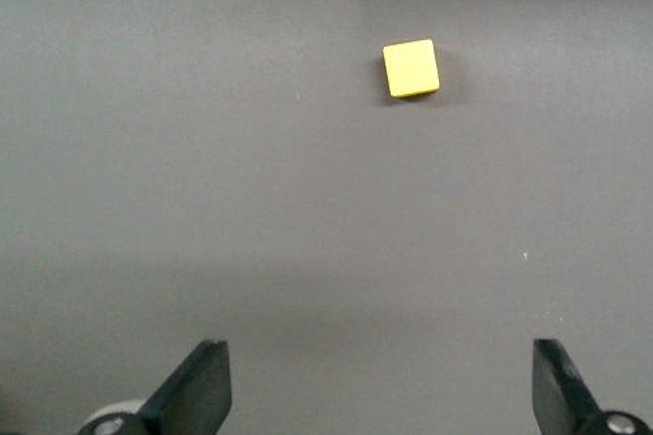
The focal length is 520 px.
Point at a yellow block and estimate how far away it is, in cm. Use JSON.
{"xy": [411, 62], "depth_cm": 51.9}
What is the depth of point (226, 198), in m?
0.592
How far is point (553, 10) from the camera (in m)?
0.554
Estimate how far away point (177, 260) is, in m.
0.602
